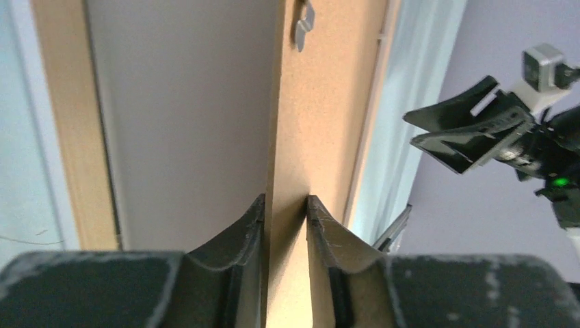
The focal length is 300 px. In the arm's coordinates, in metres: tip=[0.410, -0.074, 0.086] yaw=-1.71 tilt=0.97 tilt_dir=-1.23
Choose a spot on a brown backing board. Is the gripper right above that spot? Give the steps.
Brown backing board: pixel (323, 75)
Going straight down, the gripper lands at: (196, 161)
Offset right in the image ≈ 0.012 m
Offset up in the image ≈ 0.062 m
Image right, in the arm's axes = (cos(yaw), sin(yaw)) = (cos(-1.71), sin(-1.71)) = (-0.139, -0.990)
Image up, in the arm's axes = (-sin(yaw), cos(yaw)) = (0.990, -0.139)
Move = offset right · image right + offset up · image up = 0.012 · (-0.139, -0.990) + 0.062 · (0.990, -0.139) = (0.060, -0.020) m
Goal = tip + move = (0.410, -0.074) + (0.060, -0.020) = (0.470, -0.094) m
Distance to move = √(0.060² + (-0.020)²) = 0.063 m
Lined up (within 0.02 m)? 0.063 ≥ 0.02, so no
